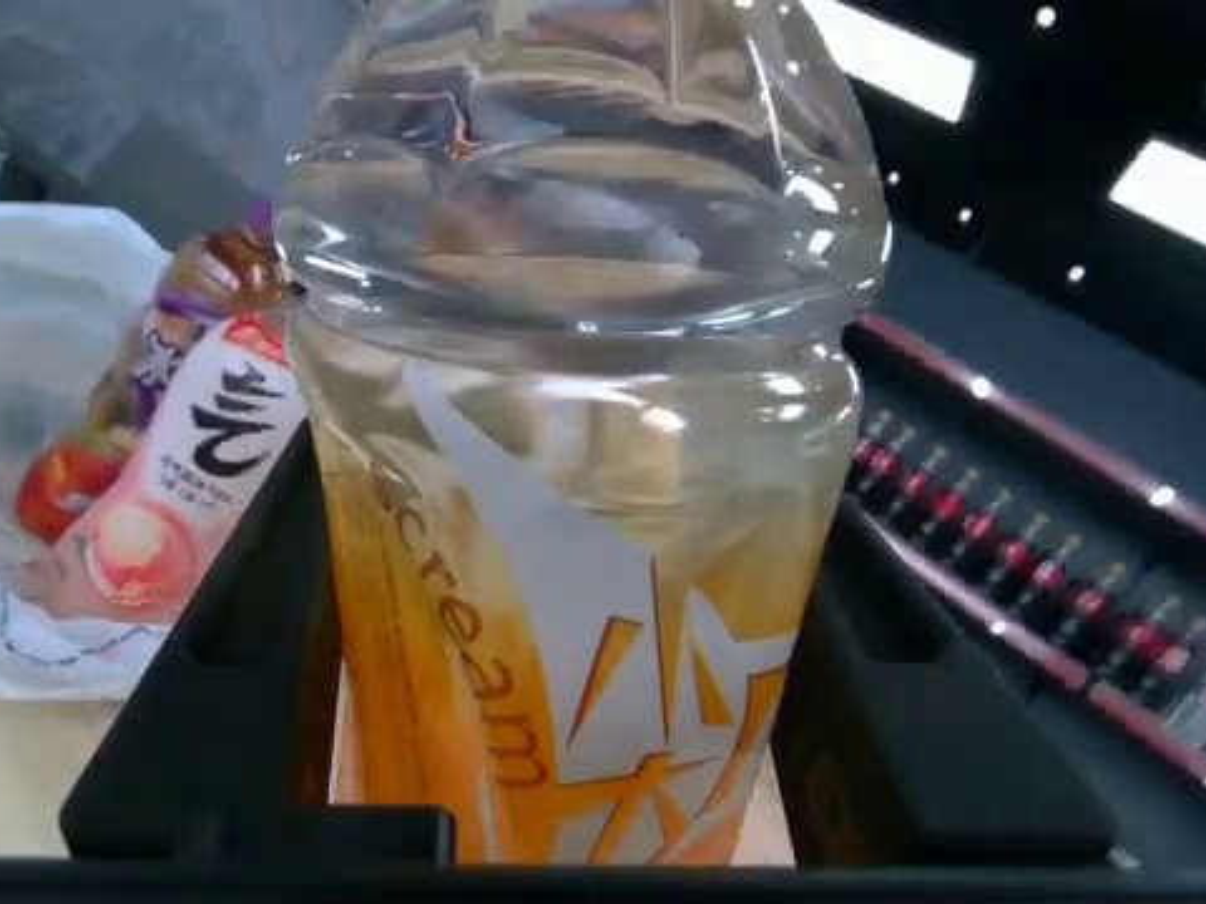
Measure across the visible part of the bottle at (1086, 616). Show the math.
Actual size ≈ 18.8 cm
Edges: (1073, 653), (1103, 570)
Size in the image = √((1103 − 1073)² + (653 − 570)²) = 88 px
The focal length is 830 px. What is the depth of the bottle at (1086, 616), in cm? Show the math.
Distance = focal length × actual size / size in the image = 830 × 18.8 / 88 = 177.3 cm
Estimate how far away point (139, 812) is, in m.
0.07
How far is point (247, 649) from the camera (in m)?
0.08
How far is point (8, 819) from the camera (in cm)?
29.7
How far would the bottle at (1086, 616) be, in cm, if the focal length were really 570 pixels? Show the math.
Distance = focal length × actual size / size in the image = 570 × 18.8 / 88 = 121.8 cm
